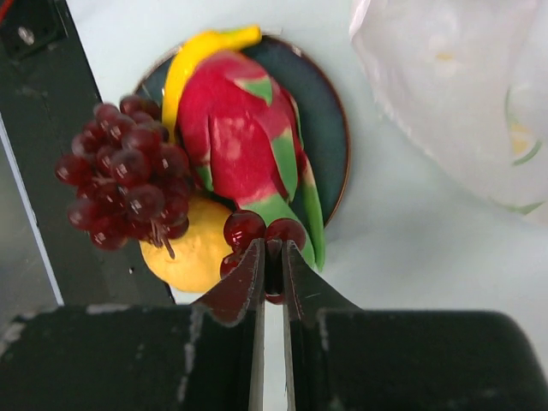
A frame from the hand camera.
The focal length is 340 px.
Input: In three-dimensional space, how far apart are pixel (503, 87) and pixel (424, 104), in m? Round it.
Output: Roughly 0.06 m.
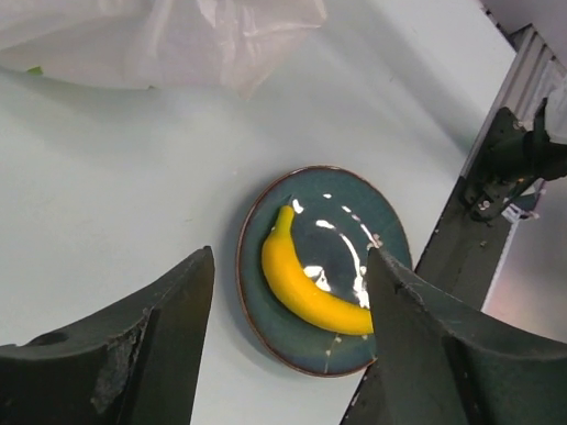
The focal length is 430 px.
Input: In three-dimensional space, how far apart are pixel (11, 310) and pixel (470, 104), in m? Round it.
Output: Roughly 0.63 m.
